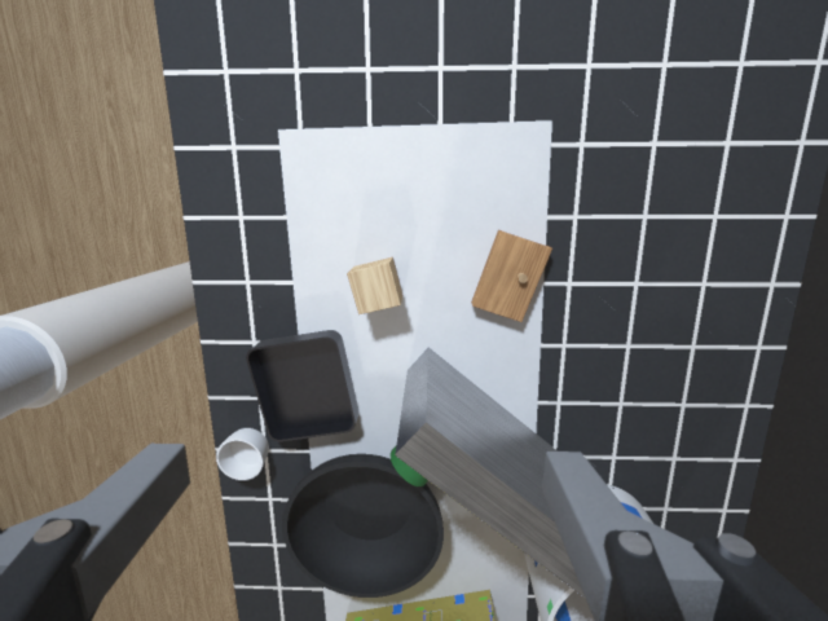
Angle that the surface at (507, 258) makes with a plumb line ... 90°
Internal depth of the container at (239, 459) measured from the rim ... 2.0 centimetres
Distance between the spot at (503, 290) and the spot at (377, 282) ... 10.6 centimetres
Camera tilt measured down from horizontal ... 75°
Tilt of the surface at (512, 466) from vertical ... 0°
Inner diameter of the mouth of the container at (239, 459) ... 4.0 centimetres
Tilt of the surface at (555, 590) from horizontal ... 89°
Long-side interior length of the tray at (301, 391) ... 8.9 centimetres
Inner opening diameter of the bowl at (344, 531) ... 14.0 centimetres
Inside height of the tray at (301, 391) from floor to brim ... 1.9 centimetres
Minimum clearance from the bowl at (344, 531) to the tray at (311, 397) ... 2.0 centimetres
